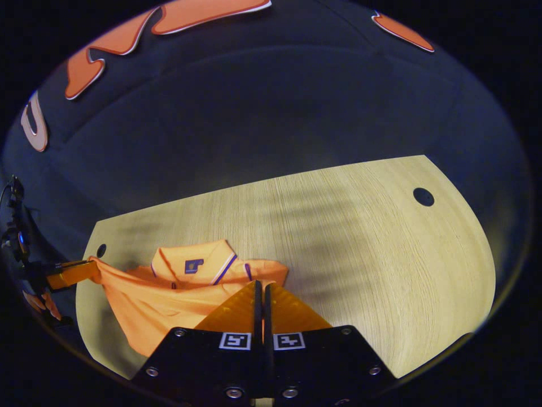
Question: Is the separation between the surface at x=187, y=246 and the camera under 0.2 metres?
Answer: Nope.

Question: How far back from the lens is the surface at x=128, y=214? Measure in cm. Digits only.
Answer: 41.6

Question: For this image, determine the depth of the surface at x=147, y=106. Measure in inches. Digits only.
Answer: 7.8

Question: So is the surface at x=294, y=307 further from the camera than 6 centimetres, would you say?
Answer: Yep.

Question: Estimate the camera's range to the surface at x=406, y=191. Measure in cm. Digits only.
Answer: 30.1

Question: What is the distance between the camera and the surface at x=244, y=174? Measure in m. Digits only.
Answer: 0.376

